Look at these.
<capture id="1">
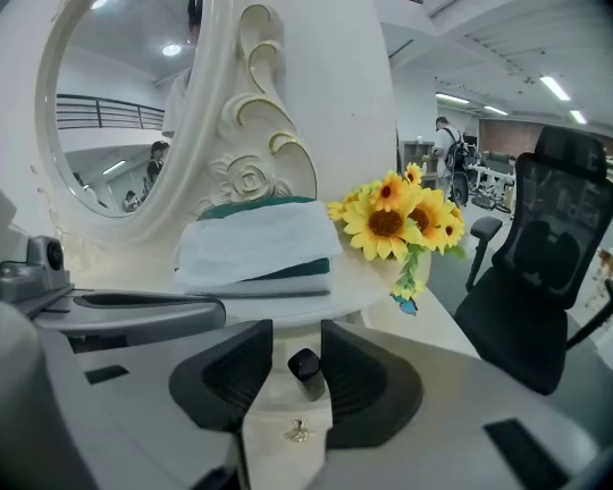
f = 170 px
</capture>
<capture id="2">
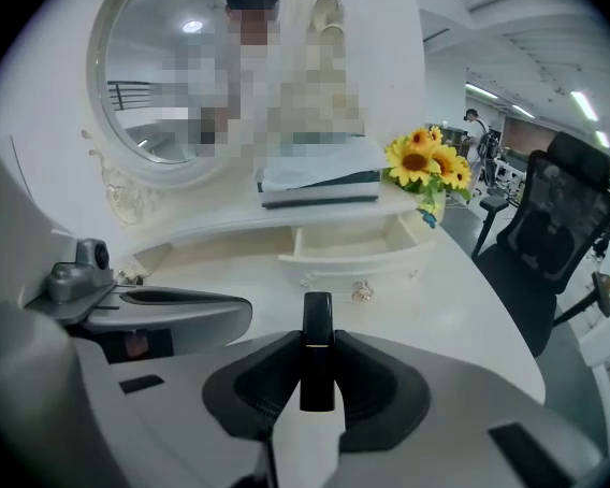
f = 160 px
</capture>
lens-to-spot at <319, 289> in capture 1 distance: 14.7 centimeters
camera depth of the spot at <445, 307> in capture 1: 22.6 centimeters
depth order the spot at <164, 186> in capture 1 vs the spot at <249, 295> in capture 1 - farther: the spot at <164, 186> in capture 1
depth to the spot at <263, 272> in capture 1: 13.3 centimeters
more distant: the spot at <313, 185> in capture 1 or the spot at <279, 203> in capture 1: the spot at <313, 185> in capture 1
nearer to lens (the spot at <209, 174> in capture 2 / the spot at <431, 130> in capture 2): the spot at <431, 130> in capture 2
